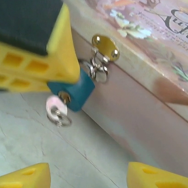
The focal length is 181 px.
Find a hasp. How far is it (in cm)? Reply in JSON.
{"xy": [105, 45], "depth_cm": 12.1}
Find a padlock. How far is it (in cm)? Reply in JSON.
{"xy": [76, 92], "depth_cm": 10.4}
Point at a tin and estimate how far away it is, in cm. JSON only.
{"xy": [161, 62], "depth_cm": 11.5}
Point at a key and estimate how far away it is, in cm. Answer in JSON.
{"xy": [54, 108], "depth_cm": 9.8}
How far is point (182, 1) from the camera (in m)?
0.202
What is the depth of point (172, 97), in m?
0.109
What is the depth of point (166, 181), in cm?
7.1
